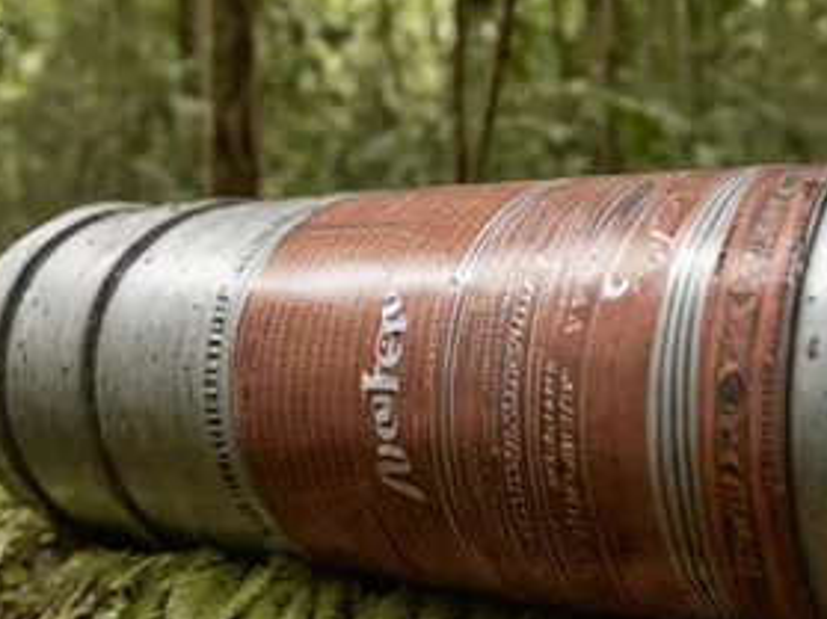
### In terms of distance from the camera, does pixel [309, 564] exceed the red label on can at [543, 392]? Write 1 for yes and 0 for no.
1

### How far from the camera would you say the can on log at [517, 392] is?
About 34.1 cm.

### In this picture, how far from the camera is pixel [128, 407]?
Its depth is about 40.8 cm.

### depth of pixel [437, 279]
About 36.3 cm from the camera.

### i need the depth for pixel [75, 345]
It's roughly 41.7 cm from the lens.

